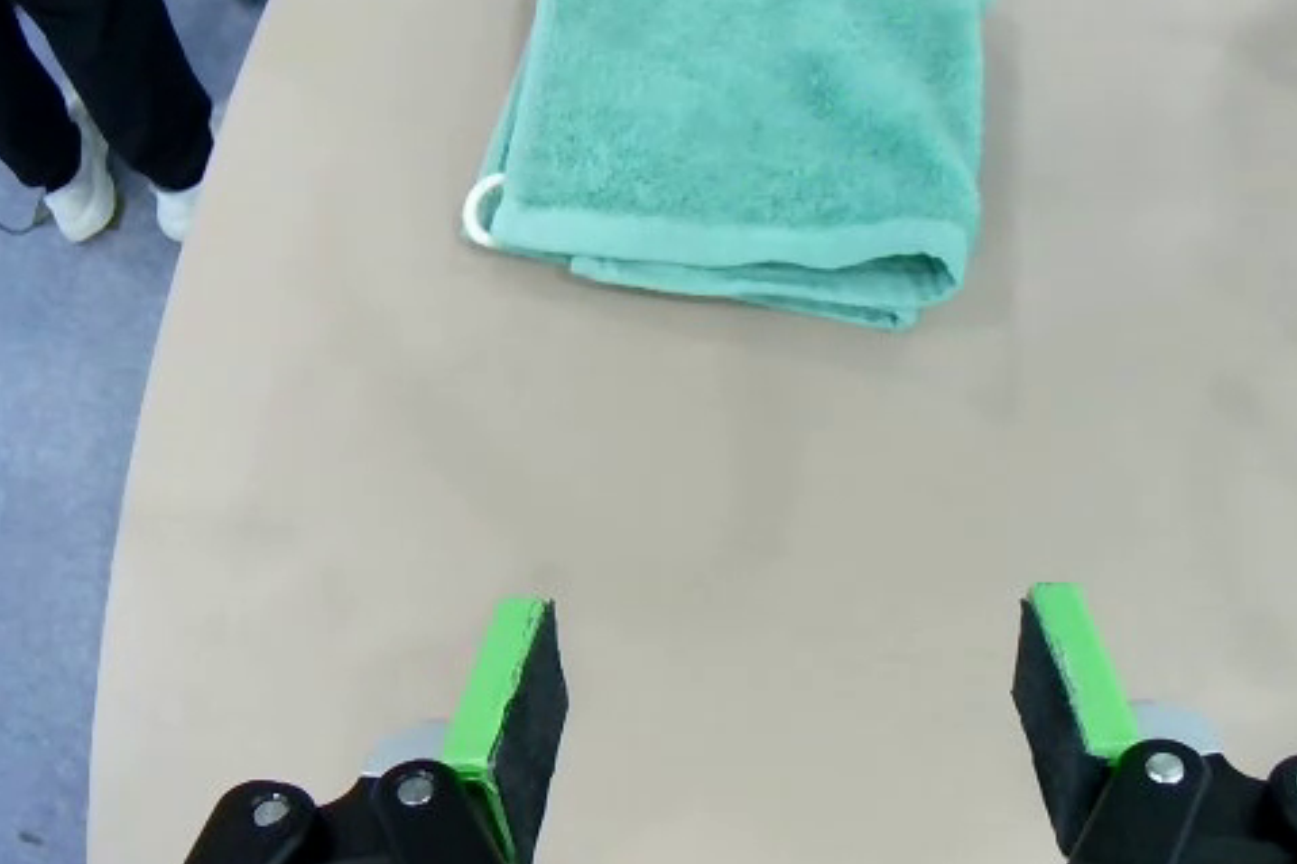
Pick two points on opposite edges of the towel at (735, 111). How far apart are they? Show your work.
Physical span ≈ 19.7 cm
Endpoints: (515, 77), (981, 150)
Span in the image = √((981 − 515)² + (150 − 77)²) = 472 px
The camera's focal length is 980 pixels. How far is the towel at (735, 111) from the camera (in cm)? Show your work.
Depth = focal length × physical span ÷ span in the image = 980 × 19.7 ÷ 472 = 40.9 cm
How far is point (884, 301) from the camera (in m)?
0.38
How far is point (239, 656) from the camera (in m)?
0.33
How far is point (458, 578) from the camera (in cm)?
34.6
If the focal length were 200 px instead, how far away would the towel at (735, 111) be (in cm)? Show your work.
Depth = focal length × physical span ÷ span in the image = 200 × 19.7 ÷ 472 = 8.3 cm
